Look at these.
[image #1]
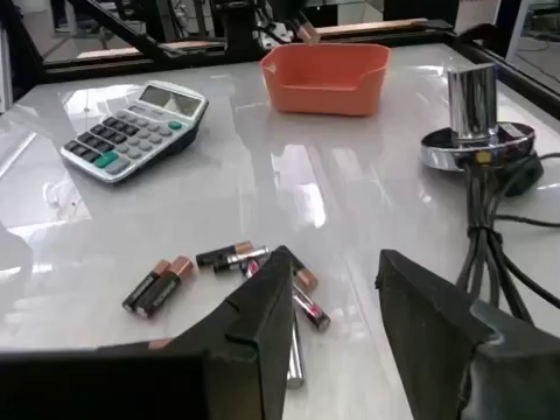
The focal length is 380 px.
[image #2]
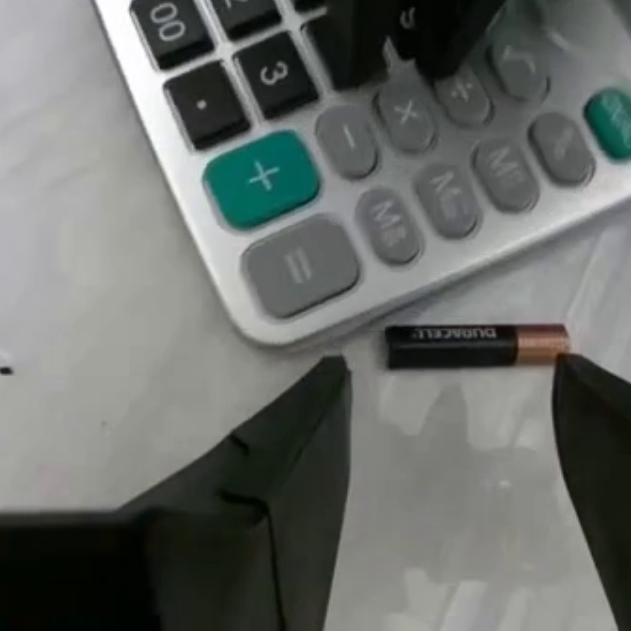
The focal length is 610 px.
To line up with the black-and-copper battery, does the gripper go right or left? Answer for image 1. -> left
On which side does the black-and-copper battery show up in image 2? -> right
